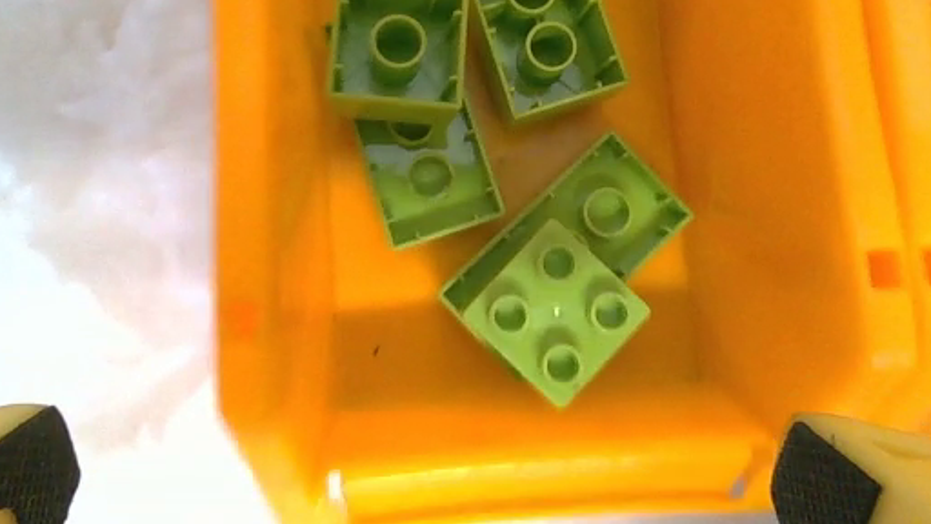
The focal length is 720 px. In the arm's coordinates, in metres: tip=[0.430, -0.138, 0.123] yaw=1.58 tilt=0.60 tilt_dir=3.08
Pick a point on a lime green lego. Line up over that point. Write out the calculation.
Lime green lego: at (550, 51)
Where the gripper would land: (401, 365)
Offset right in the image: about 0.038 m
Offset up in the image: about 0.084 m
Image right, in the arm's axes = (cos(yaw), sin(yaw)) = (cos(1.58), sin(1.58)) = (-0.009, 1.000)
Image up, in the arm's axes = (-sin(yaw), cos(yaw)) = (-1.000, -0.009)
Move = offset right * image right + offset up * image up = 0.038 * (-0.009, 1.000) + 0.084 * (-1.000, -0.009) = (-0.084, 0.037) m
Target = tip + move = (0.430, -0.138) + (-0.084, 0.037) = (0.346, -0.101) m
Distance to move = sqrt((-0.084)^2 + 0.037^2) = 0.092 m
Already lined up (within 0.02 m)? 0.092 >= 0.02, so no
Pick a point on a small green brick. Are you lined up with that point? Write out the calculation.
Small green brick: at (555, 313)
Where the gripper would land: (401, 365)
Offset right in the image: about 0.034 m
Offset up in the image: about 0.015 m
Image right, in the arm's axes = (cos(yaw), sin(yaw)) = (cos(1.58), sin(1.58)) = (-0.009, 1.000)
Image up, in the arm's axes = (-sin(yaw), cos(yaw)) = (-1.000, -0.009)
Move = offset right * image right + offset up * image up = 0.034 * (-0.009, 1.000) + 0.015 * (-1.000, -0.009) = (-0.015, 0.034) m
Target = tip + move = (0.430, -0.138) + (-0.015, 0.034) = (0.415, -0.104) m
Distance to move = sqrt((-0.015)^2 + 0.034^2) = 0.037 m
Lined up (within 0.02 m)? 0.037 >= 0.02, so no
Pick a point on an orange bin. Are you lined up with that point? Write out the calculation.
Orange bin: at (813, 292)
Where the gripper would land: (401, 365)
Offset right in the image: about 0.077 m
Offset up in the image: about 0.020 m
Image right, in the arm's axes = (cos(yaw), sin(yaw)) = (cos(1.58), sin(1.58)) = (-0.009, 1.000)
Image up, in the arm's axes = (-sin(yaw), cos(yaw)) = (-1.000, -0.009)
Move = offset right * image right + offset up * image up = 0.077 * (-0.009, 1.000) + 0.020 * (-1.000, -0.009) = (-0.021, 0.077) m
Target = tip + move = (0.430, -0.138) + (-0.021, 0.077) = (0.409, -0.061) m
Distance to move = sqrt((-0.021)^2 + 0.077^2) = 0.080 m
Lined up (within 0.02 m)? 0.080 >= 0.02, so no
